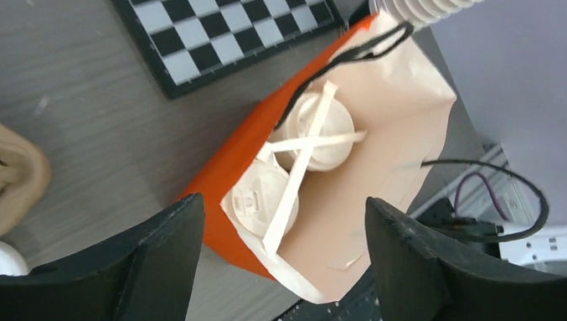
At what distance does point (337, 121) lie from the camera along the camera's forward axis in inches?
16.18

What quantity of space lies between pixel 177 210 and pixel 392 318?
0.077 m

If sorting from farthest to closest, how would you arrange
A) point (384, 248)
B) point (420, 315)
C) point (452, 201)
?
1. point (452, 201)
2. point (384, 248)
3. point (420, 315)

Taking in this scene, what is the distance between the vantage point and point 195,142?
0.484 meters

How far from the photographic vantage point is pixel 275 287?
0.506 metres

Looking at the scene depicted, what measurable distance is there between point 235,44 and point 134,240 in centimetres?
45.2

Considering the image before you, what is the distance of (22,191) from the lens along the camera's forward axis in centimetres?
33.5

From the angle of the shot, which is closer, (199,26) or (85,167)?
(85,167)

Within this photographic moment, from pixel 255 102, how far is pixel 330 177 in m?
0.170

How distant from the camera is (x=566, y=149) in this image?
0.658m

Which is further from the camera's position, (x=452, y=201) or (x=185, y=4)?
(x=452, y=201)

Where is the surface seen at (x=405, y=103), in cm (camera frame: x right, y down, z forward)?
(12.1, -5.6, 35.5)

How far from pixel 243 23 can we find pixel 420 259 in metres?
0.492

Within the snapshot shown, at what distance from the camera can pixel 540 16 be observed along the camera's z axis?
23.43 inches

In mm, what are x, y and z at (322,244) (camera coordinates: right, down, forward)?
(35, 75, 326)

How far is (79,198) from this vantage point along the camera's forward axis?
0.418 meters

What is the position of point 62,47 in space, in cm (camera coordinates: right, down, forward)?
(-26.2, -13.4, 43.1)

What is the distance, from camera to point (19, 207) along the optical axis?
332 mm

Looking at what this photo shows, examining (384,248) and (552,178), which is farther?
(552,178)

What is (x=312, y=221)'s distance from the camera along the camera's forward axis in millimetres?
382

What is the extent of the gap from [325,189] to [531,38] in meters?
0.500

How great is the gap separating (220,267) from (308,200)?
151 mm

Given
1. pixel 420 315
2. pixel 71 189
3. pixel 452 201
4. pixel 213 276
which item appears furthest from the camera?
pixel 452 201
